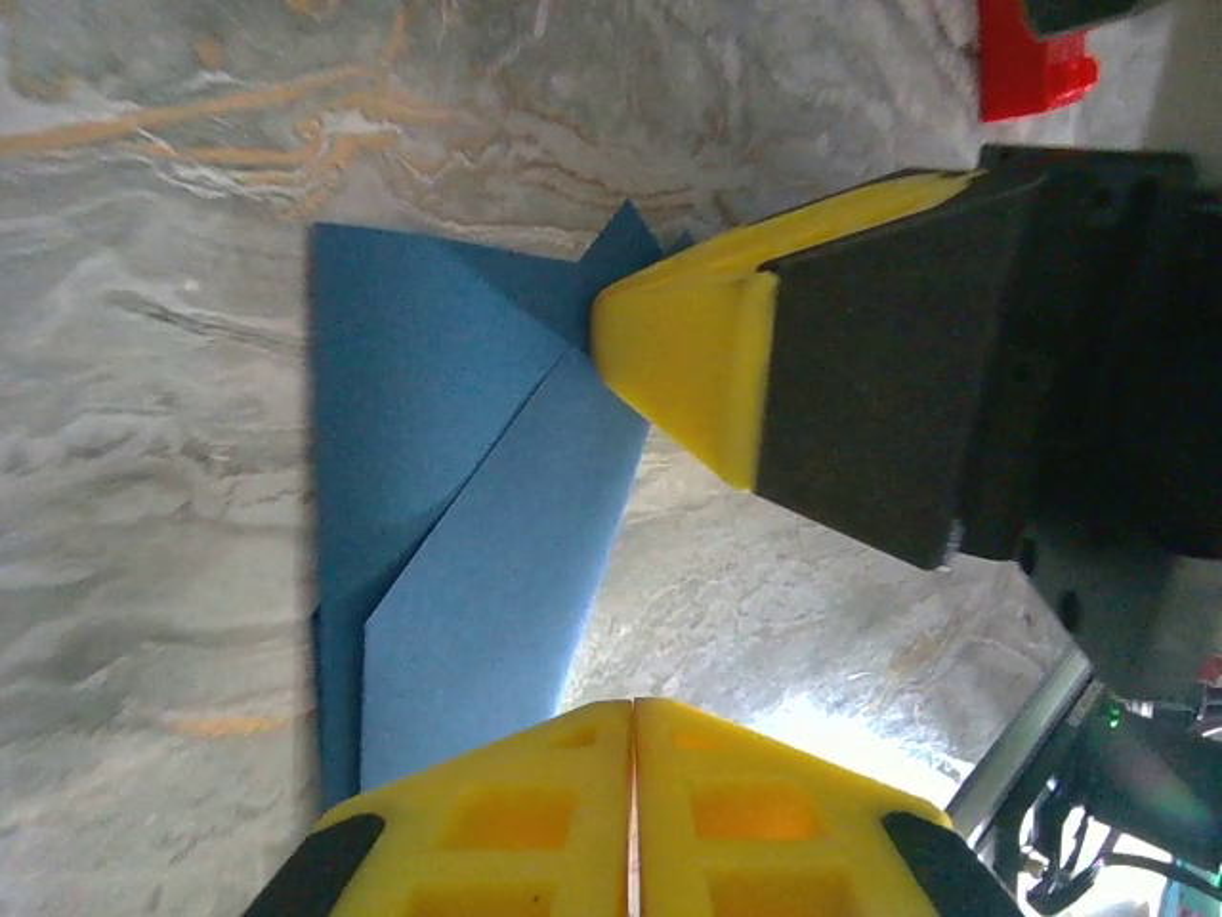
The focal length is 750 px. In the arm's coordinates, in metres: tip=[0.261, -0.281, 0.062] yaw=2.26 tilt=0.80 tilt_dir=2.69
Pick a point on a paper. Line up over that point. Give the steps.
Paper: at (461, 535)
Where the gripper would land: (446, 639)
Gap right in the picture ≈ 0.003 m
Gap up in the picture ≈ 0.018 m
Picture right, in the arm's axes = (cos(yaw), sin(yaw)) = (cos(2.26), sin(2.26)) = (-0.636, 0.772)
Picture up, in the arm's axes = (-sin(yaw), cos(yaw)) = (-0.772, -0.636)
Move = gap right · picture right + gap up · picture up = 0.003 · (-0.636, 0.772) + 0.018 · (-0.772, -0.636) = (-0.016, -0.009) m
New position = tip + move = (0.261, -0.281) + (-0.016, -0.009) = (0.245, -0.290) m
Distance to move = √((-0.016)² + (-0.009)²) = 0.018 m
Lined up before the move (within 0.02 m)? 0.018 < 0.02, so yes
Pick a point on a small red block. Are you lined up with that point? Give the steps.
Small red block: at (1035, 58)
Where the gripper would land: (446, 639)
Gap right in the picture ≈ 0.184 m
Gap up in the picture ≈ 0.131 m
Picture right, in the arm's axes = (cos(yaw), sin(yaw)) = (cos(2.26), sin(2.26)) = (-0.636, 0.772)
Picture up, in the arm's axes = (-sin(yaw), cos(yaw)) = (-0.772, -0.636)
Move = gap right · picture right + gap up · picture up = 0.184 · (-0.636, 0.772) + 0.131 · (-0.772, -0.636) = (-0.218, 0.059) m
New position = tip + move = (0.261, -0.281) + (-0.218, 0.059) = (0.043, -0.222) m
Distance to move = √((-0.218)² + 0.059²) = 0.226 m
Lined up (within 0.02 m)? 0.226 ≥ 0.02, so no
